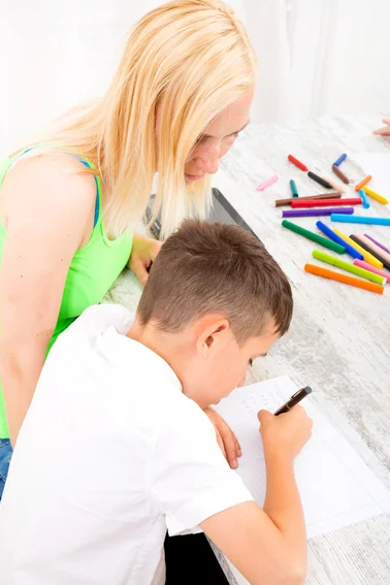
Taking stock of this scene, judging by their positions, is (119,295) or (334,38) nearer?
(119,295)

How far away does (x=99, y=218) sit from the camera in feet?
3.31

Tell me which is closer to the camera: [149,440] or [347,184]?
[149,440]

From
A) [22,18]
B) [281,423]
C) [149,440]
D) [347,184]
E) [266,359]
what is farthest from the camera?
[22,18]

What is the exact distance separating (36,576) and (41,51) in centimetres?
170

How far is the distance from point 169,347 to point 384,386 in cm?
37

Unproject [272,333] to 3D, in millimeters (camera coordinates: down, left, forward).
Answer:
(55, -104, 843)

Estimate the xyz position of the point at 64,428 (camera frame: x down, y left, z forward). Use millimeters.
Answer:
(162, 155, 753)

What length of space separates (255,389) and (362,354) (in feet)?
0.65

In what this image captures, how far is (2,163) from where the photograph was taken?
1003 mm

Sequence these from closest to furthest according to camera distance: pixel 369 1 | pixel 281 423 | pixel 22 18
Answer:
1. pixel 281 423
2. pixel 22 18
3. pixel 369 1

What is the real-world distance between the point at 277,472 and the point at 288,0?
1978 mm

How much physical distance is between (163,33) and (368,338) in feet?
1.90

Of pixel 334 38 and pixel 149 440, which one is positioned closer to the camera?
pixel 149 440

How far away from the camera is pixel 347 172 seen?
1.46m

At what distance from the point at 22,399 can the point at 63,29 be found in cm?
142

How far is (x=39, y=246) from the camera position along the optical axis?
91 centimetres

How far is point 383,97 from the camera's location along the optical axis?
8.79 ft

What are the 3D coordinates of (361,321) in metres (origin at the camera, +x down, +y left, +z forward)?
(0.05, -0.29, 1.09)

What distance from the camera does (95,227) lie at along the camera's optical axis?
1017 mm

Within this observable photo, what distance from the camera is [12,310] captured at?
0.93 meters

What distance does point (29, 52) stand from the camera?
2.01 m

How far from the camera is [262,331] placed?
82 centimetres
